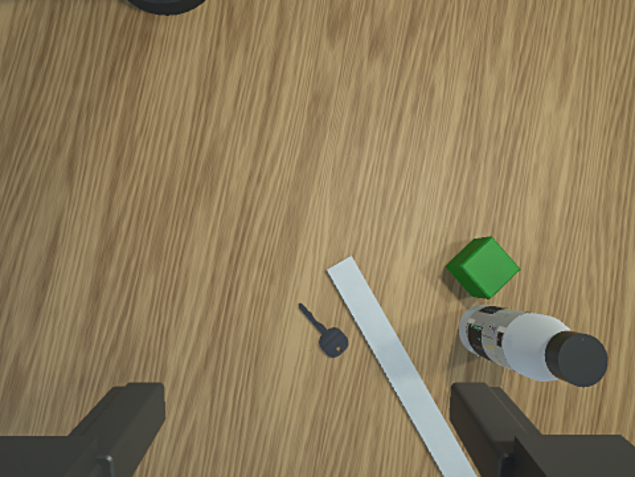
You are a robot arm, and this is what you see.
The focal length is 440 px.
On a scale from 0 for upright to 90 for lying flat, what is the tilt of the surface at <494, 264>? 90°
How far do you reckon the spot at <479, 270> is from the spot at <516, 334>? 6.7 centimeters
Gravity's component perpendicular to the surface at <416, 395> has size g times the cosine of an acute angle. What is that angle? 0°
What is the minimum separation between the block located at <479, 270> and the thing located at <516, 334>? 0.8 centimeters
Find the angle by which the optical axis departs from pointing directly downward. 6°
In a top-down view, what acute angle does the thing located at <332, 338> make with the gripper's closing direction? 48°
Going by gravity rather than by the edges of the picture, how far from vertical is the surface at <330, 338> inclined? 89°
